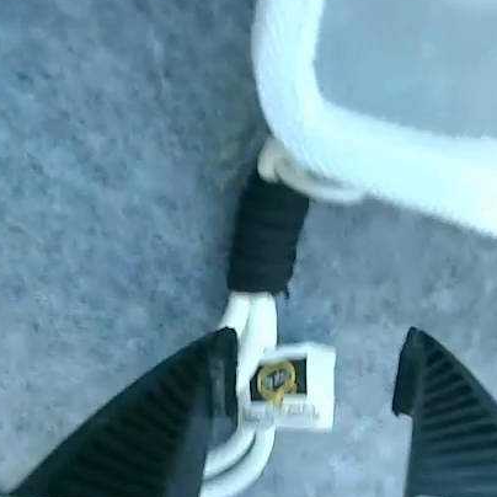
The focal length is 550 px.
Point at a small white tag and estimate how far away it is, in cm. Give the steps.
Location: (290, 391)
Opposite edges: (249, 384), (334, 386)
Span in pixels = √((334 - 249)² + (386 - 384)²) = 85 px
Real span ≈ 2.4 cm
Depth = focal length × real span / span in pixels = 550 × 2.4 / 85 = 15.5 cm
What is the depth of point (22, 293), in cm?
15.7
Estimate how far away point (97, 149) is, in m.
0.142
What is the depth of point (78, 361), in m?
0.164
